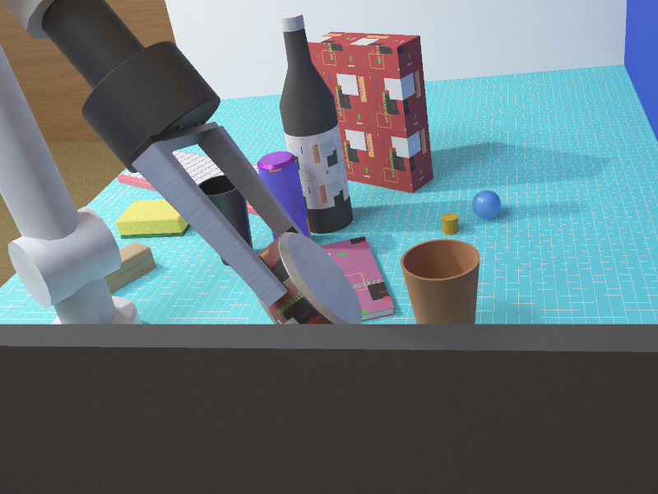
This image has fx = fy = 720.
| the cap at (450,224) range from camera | 38.3 inches. |
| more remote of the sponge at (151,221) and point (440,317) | The sponge at (151,221). |
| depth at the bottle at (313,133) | 38.1 inches. |
